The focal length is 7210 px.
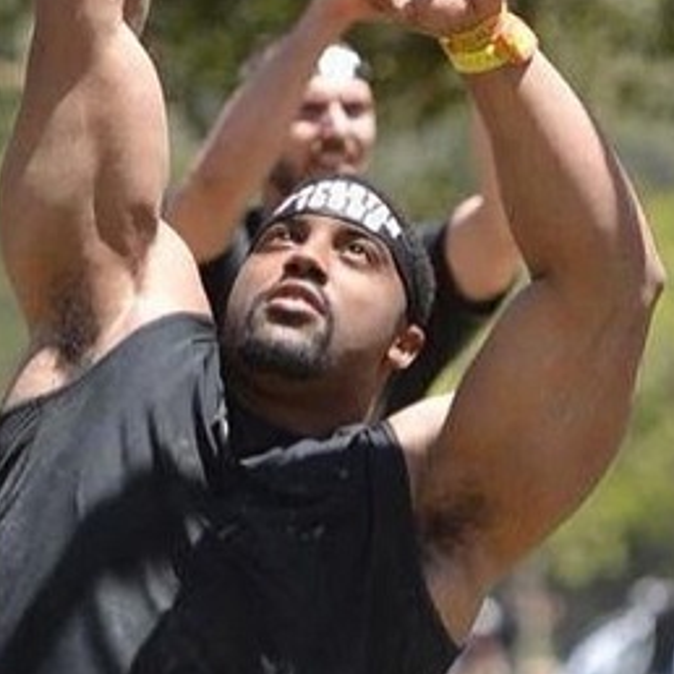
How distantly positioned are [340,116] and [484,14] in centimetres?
445

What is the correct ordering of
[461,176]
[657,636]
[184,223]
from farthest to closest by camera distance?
[657,636], [461,176], [184,223]

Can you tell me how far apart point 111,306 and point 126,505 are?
43 centimetres

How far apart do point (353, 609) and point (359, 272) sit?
1.49 feet

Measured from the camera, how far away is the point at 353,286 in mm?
8815

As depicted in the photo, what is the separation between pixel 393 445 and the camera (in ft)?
28.8

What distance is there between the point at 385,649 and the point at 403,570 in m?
0.10

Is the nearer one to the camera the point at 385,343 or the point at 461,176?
the point at 385,343

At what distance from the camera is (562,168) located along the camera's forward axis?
8.64 metres

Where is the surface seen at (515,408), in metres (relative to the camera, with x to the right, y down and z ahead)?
(0.22, 0.09, 8.67)

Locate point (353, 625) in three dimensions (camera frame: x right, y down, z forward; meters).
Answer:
(0.02, 0.35, 8.64)

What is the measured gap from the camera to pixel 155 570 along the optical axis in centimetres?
851

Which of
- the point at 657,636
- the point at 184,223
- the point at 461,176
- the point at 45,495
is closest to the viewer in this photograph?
the point at 45,495

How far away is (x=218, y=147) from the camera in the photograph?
1254cm

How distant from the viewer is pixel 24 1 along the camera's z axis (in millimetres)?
26474

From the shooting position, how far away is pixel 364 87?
517 inches

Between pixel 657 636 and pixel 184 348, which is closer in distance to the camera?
pixel 184 348

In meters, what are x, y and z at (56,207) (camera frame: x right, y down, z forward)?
(-0.34, -0.16, 8.85)

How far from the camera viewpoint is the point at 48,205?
29.0 feet

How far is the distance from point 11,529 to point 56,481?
8 centimetres

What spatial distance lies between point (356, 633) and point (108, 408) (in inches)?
15.8

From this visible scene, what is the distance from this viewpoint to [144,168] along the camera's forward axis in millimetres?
8927
